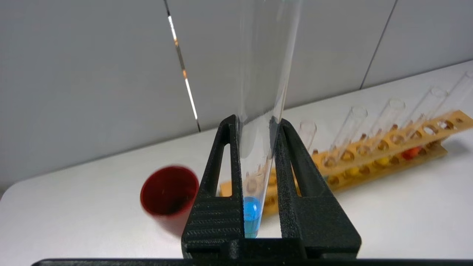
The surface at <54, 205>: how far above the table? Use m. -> 0.000 meters
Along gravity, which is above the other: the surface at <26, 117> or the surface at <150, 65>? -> the surface at <150, 65>
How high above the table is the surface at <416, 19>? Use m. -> 0.151 meters
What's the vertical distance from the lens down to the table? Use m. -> 0.390 meters
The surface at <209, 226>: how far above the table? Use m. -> 0.317 meters
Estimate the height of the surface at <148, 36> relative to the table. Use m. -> 0.224 meters
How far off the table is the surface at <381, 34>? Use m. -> 0.136 meters
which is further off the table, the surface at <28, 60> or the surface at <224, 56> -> the surface at <28, 60>
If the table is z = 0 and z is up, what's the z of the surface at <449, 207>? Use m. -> 0.000 meters
